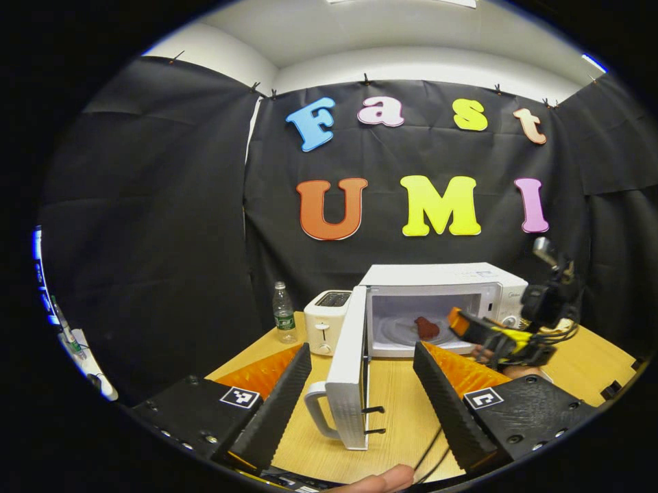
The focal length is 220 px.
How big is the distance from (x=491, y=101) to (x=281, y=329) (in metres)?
1.55

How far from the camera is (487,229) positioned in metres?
0.75

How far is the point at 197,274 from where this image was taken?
2.451 ft

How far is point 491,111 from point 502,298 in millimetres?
1098

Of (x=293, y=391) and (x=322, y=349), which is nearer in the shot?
(x=293, y=391)

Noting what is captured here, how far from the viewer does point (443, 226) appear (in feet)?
2.66

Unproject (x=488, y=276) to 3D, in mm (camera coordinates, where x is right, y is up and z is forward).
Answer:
(390, -88, 433)

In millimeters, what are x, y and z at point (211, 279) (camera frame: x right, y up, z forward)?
(-489, -146, 800)

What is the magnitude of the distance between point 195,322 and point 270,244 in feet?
1.67

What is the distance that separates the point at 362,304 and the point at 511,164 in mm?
1009

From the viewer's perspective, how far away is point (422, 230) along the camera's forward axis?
834mm

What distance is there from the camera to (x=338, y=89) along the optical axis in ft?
3.03

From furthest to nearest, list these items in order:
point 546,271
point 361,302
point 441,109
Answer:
point 441,109
point 546,271
point 361,302

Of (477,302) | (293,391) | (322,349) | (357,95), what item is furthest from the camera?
(357,95)

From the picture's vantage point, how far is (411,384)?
0.38 meters

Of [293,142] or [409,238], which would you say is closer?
[409,238]

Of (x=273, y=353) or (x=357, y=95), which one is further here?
(x=357, y=95)

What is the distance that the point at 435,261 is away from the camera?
82.1cm

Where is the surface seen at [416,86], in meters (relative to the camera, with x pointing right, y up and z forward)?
(0.411, 0.994, 0.809)

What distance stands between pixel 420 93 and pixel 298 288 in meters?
1.28

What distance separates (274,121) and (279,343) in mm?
1165

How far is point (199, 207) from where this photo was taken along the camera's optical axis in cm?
76.0

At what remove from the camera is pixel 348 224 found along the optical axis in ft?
2.98
